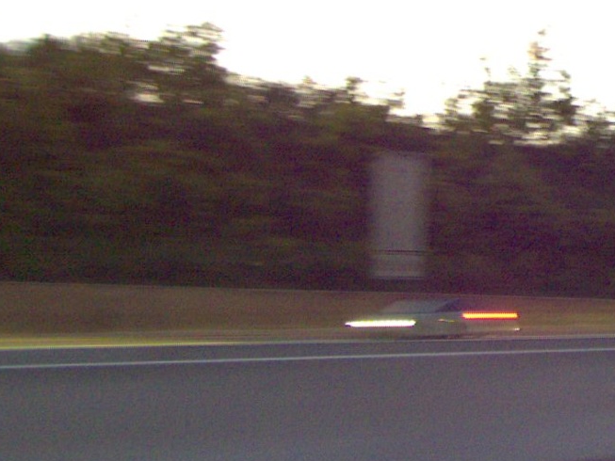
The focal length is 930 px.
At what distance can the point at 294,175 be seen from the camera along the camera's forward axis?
4403cm

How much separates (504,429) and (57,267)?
2999cm

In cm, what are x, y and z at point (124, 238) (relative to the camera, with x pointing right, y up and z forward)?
(-640, -31, 3669)

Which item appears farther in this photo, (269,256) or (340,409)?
(269,256)

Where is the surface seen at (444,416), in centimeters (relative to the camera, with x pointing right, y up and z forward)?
(91, -121, 619)

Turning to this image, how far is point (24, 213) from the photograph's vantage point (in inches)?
1426

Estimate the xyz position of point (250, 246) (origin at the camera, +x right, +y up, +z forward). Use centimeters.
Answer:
(-198, -59, 3651)

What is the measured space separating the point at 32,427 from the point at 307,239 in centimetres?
3371

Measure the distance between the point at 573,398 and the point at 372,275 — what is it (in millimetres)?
30551

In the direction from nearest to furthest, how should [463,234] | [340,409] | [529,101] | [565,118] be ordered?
1. [340,409]
2. [463,234]
3. [529,101]
4. [565,118]

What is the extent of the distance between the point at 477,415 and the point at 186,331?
2709 centimetres

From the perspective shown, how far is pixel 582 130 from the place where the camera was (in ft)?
182

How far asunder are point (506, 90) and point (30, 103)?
22.3m

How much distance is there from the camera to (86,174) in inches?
1491

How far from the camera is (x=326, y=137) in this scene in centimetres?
4560

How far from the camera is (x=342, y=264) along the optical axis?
37.0 meters

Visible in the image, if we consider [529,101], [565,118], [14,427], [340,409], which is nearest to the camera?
[14,427]

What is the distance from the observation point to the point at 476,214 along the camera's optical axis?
1604 inches

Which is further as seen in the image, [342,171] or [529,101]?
[529,101]

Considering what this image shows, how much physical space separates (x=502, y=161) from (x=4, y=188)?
65.0 feet

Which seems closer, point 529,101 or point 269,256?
point 269,256

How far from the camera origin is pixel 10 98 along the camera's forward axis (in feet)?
144

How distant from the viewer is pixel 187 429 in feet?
18.8
